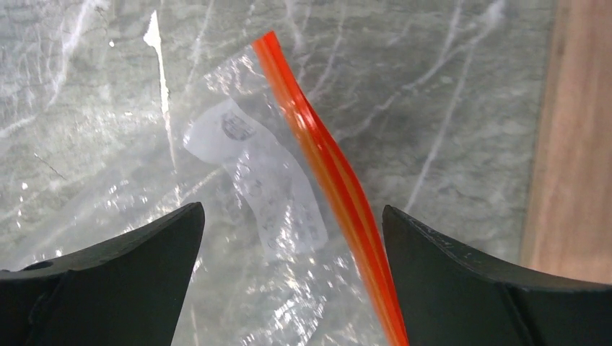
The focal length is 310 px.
- sensor-to-point (522, 180) distance: 10.0 in.
- measured distance point (237, 202) to point (522, 94): 9.1 in.
- nearer of point (357, 300) and point (107, 116): Point (107, 116).
